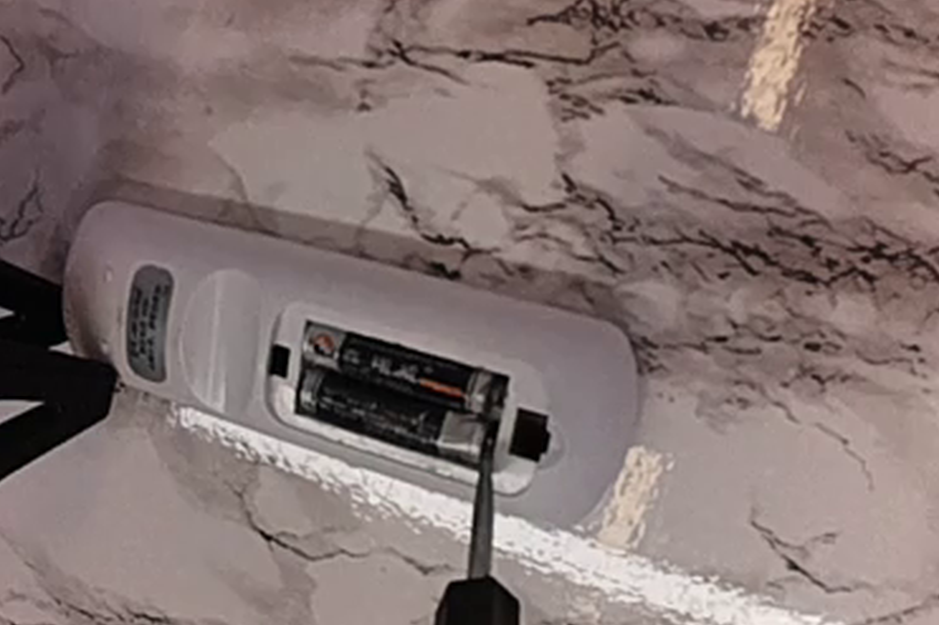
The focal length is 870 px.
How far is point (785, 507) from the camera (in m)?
0.18
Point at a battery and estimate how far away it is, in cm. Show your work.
Pixel: (363, 408)
Opposite edges: (300, 388), (481, 444)
Size in the image = √((481 − 300)² + (444 − 388)²) = 189 px
Physical size ≈ 4.1 cm
Depth = focal length × physical size / size in the image = 870 × 4.1 / 189 = 18.9 cm
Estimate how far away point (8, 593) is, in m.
0.27
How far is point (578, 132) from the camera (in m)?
0.17
